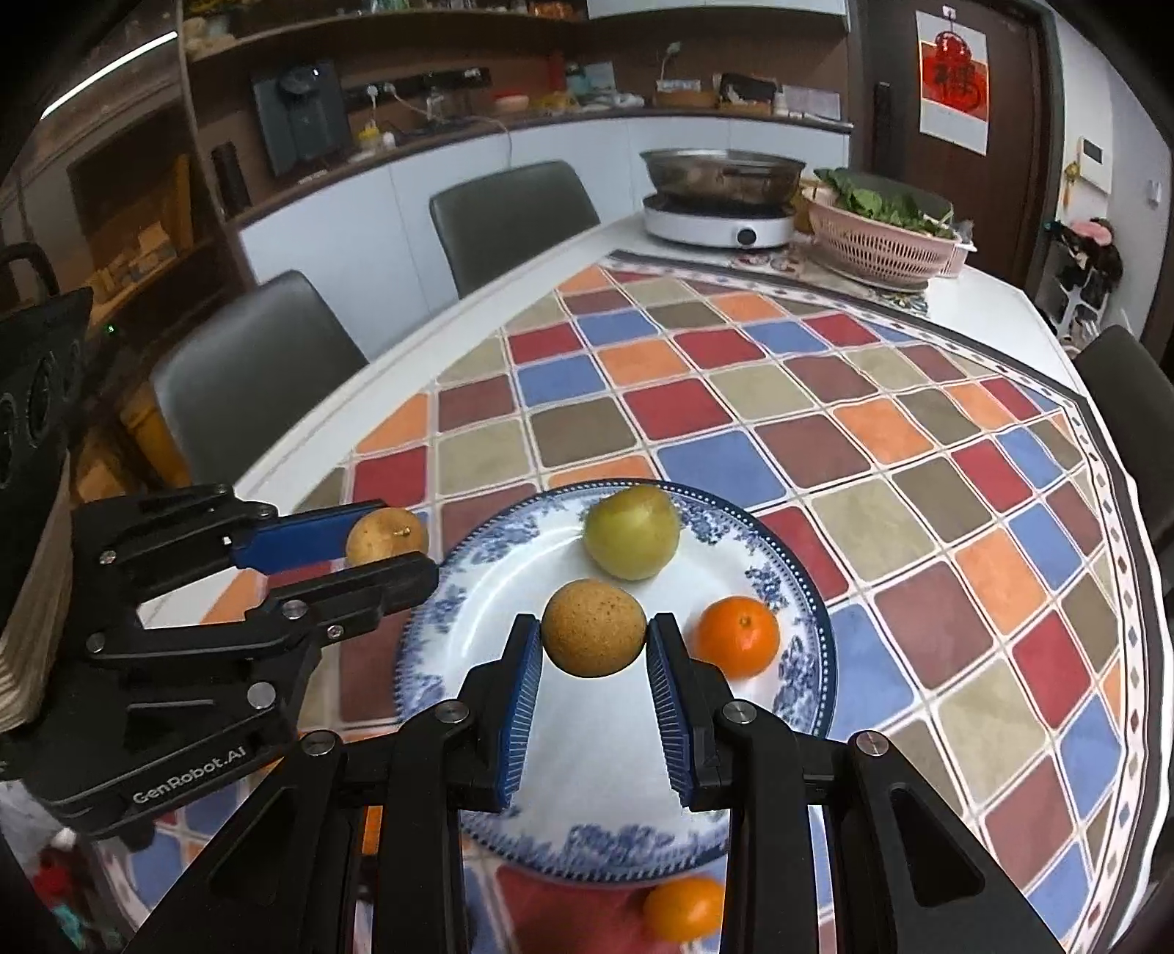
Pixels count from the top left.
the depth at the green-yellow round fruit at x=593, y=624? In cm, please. 11.3 centimetres
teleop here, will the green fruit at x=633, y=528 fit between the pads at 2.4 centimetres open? no
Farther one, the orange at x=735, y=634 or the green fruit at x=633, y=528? the green fruit
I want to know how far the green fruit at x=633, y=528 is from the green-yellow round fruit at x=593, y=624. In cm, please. 10.8 centimetres
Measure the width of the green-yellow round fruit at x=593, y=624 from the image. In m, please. 0.028 metres
